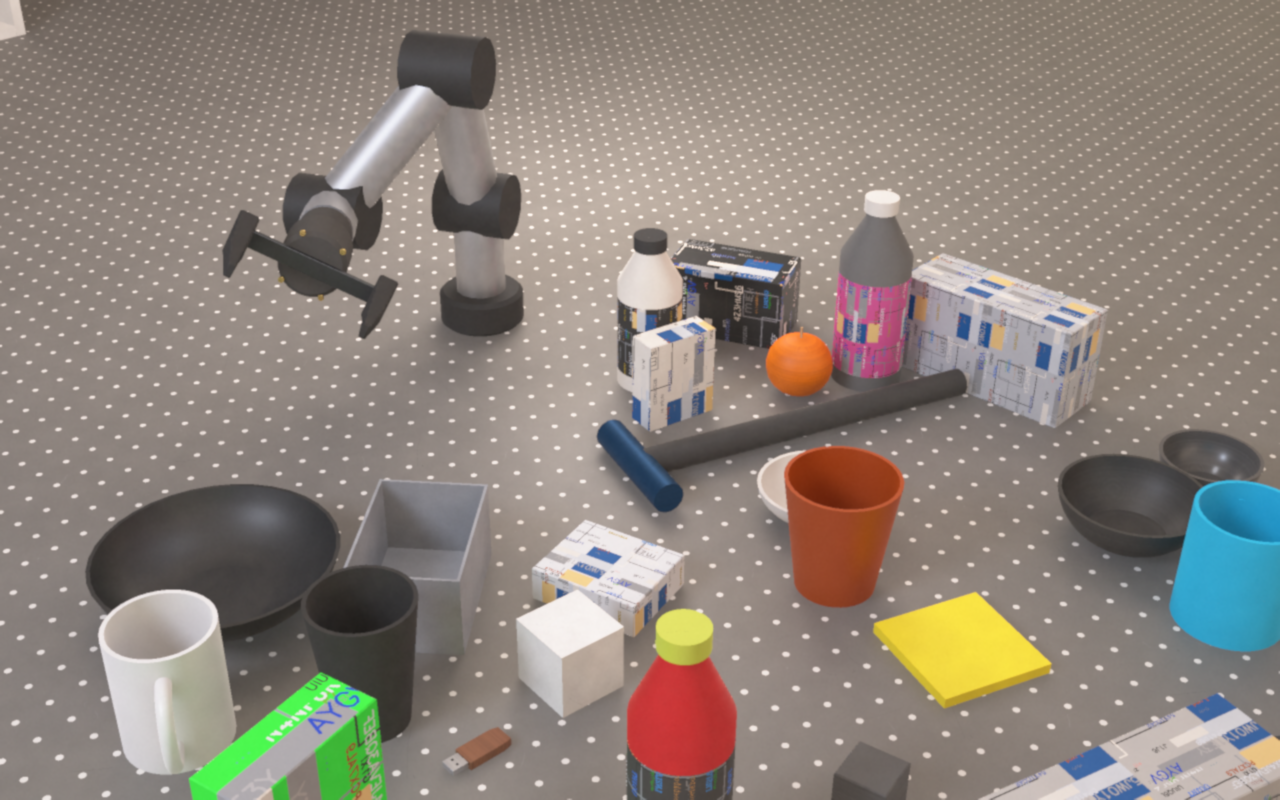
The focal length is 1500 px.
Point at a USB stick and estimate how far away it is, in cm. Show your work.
Location: (477, 751)
Edges: (446, 769), (506, 735)
Apparent span = √((506 - 446)² + (769 - 735)²) = 69 px
Physical span ≈ 4.5 cm
Distance from the camera = focal length × physical span / apparent span = 1500 × 4.5 / 69 = 97.8 cm
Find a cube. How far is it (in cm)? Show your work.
Location: (570, 652)
Edges: (546, 605), (596, 699)
Apparent span = √((596 - 546)² + (699 - 605)²) = 106 px
Physical span ≈ 7.2 cm
Distance from the camera = focal length × physical span / apparent span = 1500 × 7.2 / 106 = 101.9 cm
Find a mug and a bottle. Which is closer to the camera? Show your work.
Mug: at (170, 686), depth ≈ 91.1 cm
Bottle: at (681, 718), depth ≈ 78.8 cm
Depths: 78.8 < 91.1
Answer: bottle
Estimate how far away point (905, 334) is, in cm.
140.3
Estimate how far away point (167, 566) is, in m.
1.13
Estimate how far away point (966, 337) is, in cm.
135.6
